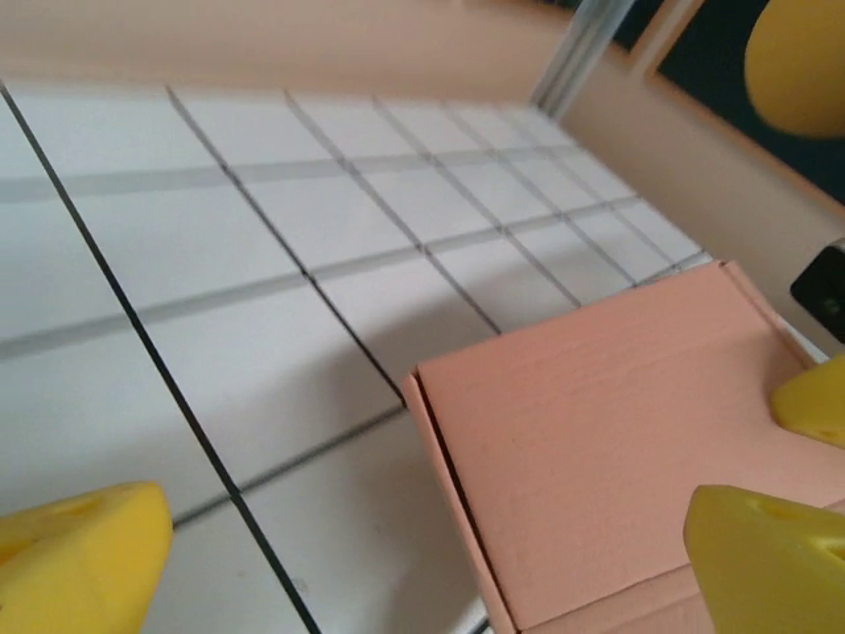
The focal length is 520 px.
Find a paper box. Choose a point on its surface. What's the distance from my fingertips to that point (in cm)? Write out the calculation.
Where the fingertips would meet: at (427, 510), depth: about 9.4 cm
Paper box: at (619, 449), depth: about 18.9 cm
Ahead = object depth - fingertip depth = 18.9 - 9.4 = 9.5 cm
Right of the fingertips: about 7.1 cm
Down from the fingertips: about 1.3 cm
Straight-line distance = sqrt(ahead^2 + right^2 + down^2) = sqrt(9.5^2 + 7.1^2 + 1.3^2) = 11.9 cm
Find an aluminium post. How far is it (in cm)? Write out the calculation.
Position in the image: (581, 53)
Opposite edges: (562, 41), (597, 62)
Span in pixels = sqrt((597 - 562)^2 + (62 - 41)^2) = 41 px
True span: about 5.6 cm
Distance = focal length * true span / span in pixels = 520 * 5.6 / 41 = 71.0 cm
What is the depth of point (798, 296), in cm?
27.2
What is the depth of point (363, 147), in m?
0.446
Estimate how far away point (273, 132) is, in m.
0.404
